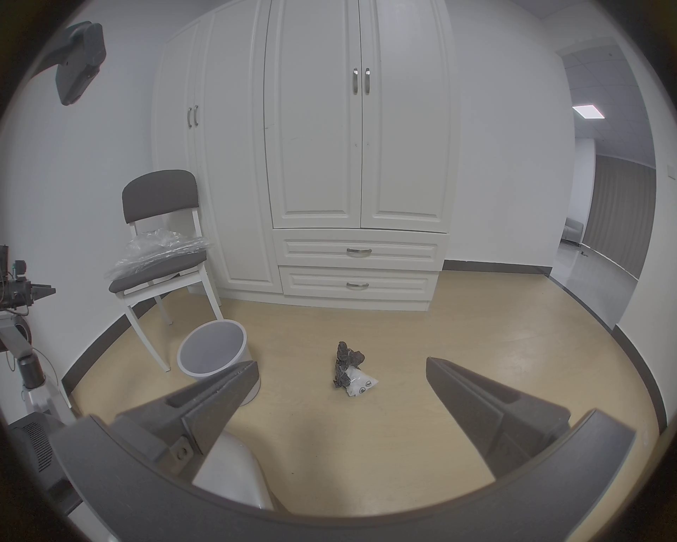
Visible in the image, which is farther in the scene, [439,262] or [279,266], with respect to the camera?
[279,266]

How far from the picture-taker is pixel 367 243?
2.557 ft

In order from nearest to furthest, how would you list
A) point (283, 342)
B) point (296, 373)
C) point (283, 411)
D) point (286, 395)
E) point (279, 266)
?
point (283, 411), point (286, 395), point (296, 373), point (283, 342), point (279, 266)

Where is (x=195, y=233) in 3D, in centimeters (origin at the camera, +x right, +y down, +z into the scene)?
(-80.6, -21.7, 85.8)

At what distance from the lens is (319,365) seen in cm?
66.8

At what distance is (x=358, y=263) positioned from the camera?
0.83m

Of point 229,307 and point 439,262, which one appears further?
point 229,307

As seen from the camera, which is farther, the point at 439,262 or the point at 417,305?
the point at 417,305

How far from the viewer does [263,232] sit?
81.9 centimetres

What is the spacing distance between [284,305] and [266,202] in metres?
0.57

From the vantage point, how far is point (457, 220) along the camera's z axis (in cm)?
119.8

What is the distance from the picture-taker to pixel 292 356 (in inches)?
27.70

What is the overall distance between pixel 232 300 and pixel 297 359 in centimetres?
63.9

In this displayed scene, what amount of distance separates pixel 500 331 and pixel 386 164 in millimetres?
1006

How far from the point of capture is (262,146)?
0.64 m

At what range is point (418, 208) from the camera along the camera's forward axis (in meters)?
0.70

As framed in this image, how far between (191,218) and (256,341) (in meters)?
0.75

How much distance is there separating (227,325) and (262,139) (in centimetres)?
73.8

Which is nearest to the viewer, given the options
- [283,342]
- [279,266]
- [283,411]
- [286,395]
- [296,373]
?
[283,411]

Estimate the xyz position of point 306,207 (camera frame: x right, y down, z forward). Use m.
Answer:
(-0.136, -0.273, 0.749)

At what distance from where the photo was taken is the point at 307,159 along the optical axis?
0.66 metres

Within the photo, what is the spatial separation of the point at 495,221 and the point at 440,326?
3.429ft

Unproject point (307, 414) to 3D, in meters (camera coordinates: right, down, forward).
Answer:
(-0.097, 0.457, 0.489)
